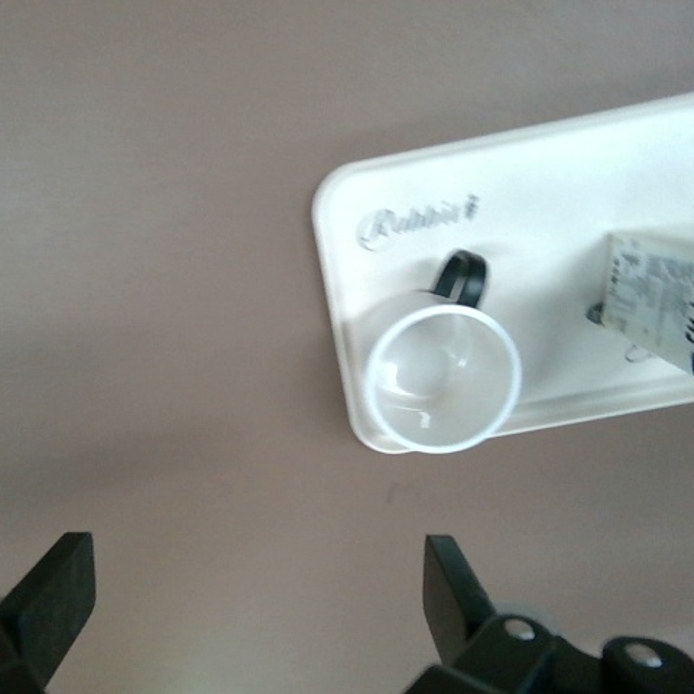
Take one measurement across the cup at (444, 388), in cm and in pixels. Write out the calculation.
Physical span ≈ 11.5 cm
Opposite edges: (410, 294), (466, 449)
Span in pixels = √((466 − 410)² + (449 − 294)²) = 165 px
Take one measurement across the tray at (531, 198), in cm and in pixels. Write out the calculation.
Physical span ≈ 22.4 cm
Opposite edges: (525, 129), (579, 420)
Span in pixels = √((579 − 525)² + (420 − 129)²) = 296 px
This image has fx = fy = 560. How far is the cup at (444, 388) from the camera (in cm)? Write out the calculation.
Depth = focal length × physical span / span in pixels = 560 × 11.5 / 165 = 39.0 cm
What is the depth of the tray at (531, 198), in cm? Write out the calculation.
Depth = focal length × physical span / span in pixels = 560 × 22.4 / 296 = 42.4 cm
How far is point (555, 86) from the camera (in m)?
0.38
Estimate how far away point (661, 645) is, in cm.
9.7
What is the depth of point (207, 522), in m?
0.47
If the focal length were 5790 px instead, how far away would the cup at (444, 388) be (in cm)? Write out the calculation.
Depth = focal length × physical span / span in pixels = 5790 × 11.5 / 165 = 403.5 cm
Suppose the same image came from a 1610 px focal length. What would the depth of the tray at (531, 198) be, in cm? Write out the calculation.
Depth = focal length × physical span / span in pixels = 1610 × 22.4 / 296 = 121.8 cm
